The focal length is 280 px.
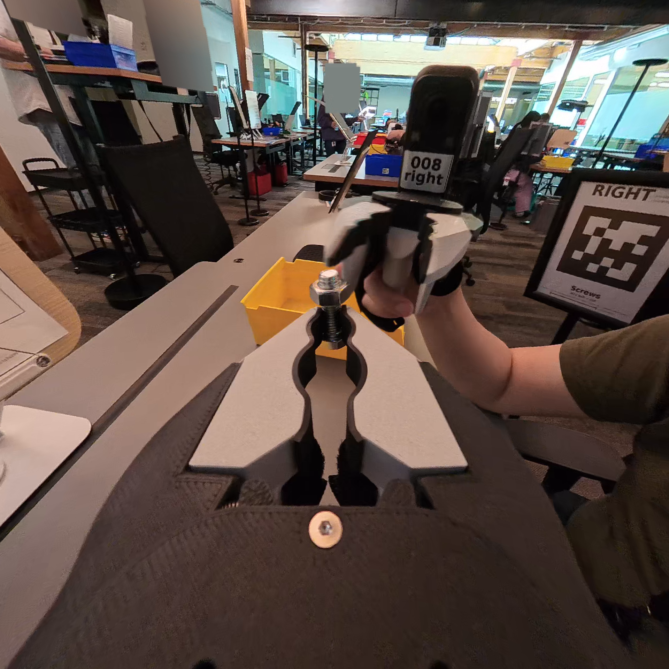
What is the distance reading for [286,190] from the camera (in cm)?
473.4

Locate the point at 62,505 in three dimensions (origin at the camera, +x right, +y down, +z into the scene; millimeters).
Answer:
(-308, 194, 318)

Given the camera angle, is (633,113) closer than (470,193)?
No

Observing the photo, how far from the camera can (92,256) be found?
2.175 m

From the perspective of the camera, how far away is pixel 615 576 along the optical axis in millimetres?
319

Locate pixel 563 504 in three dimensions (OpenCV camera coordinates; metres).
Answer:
(0.377, 0.280, 0.463)

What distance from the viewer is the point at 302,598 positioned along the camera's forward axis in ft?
0.140

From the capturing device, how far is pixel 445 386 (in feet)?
0.281

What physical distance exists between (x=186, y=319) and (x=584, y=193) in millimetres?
901

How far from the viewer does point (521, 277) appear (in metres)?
2.509

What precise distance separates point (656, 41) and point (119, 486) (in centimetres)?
789.4

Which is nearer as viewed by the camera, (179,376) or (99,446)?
(99,446)

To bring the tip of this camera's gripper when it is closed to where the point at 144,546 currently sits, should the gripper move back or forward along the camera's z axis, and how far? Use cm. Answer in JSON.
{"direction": "back", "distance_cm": 10.1}

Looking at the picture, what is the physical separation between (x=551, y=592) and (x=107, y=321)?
7.243 feet

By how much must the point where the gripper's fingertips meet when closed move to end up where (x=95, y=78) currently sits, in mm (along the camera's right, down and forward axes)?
(-1429, -1520, 1530)

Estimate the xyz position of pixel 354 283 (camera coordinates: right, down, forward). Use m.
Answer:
(0.015, -0.037, 0.204)

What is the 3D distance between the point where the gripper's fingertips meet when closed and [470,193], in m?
2.253

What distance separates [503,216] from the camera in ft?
12.427

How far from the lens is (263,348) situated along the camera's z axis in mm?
103

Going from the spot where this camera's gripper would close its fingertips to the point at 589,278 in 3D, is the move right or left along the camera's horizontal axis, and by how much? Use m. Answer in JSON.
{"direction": "right", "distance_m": 0.590}

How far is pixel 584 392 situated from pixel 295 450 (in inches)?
16.64

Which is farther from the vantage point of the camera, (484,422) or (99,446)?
(99,446)

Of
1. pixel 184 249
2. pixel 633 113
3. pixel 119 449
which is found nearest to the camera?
pixel 119 449

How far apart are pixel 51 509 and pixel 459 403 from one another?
459 millimetres

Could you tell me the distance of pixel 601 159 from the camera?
4.468 m

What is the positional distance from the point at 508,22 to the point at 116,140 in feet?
19.066

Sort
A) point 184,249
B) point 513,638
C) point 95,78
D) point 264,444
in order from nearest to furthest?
point 513,638
point 264,444
point 184,249
point 95,78
